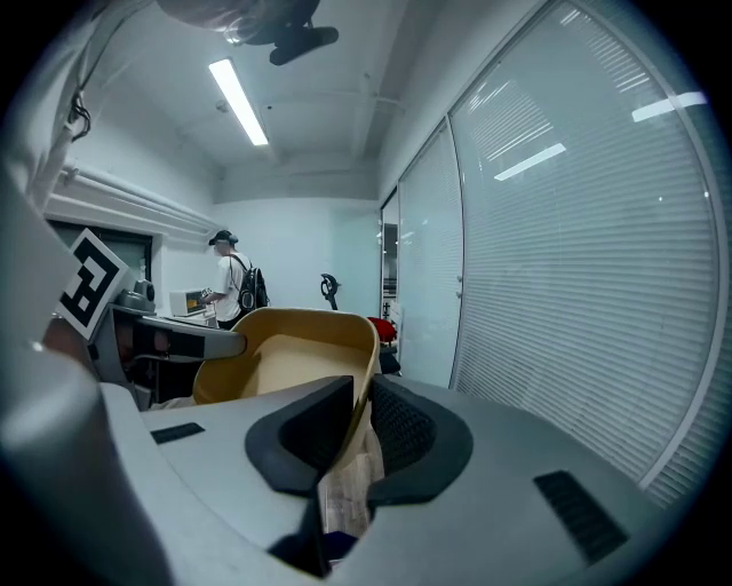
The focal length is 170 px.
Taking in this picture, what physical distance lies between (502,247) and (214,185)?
13.151 ft

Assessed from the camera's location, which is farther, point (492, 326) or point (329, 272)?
point (329, 272)

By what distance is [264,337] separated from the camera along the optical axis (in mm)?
168

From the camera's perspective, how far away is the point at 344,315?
139 millimetres

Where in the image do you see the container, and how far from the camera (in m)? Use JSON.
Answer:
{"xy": [280, 361], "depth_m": 0.153}

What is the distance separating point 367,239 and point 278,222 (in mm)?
1509

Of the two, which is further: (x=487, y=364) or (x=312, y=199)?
(x=312, y=199)

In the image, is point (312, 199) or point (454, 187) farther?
point (312, 199)

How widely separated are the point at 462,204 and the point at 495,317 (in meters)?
0.658

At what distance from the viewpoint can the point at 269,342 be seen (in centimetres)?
16.7

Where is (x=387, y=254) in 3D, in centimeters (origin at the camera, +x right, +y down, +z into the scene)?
(43.7, -59.6, 285.8)

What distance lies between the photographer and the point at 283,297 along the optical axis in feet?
8.843

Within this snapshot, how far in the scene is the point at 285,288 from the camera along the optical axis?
8.819 feet

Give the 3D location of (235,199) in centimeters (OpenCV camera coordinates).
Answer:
(-220.6, -158.1, 242.6)

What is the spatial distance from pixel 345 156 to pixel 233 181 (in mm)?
2081

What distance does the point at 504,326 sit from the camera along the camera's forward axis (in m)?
0.628

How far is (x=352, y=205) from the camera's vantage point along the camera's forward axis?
272.9 cm

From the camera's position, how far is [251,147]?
2.032m
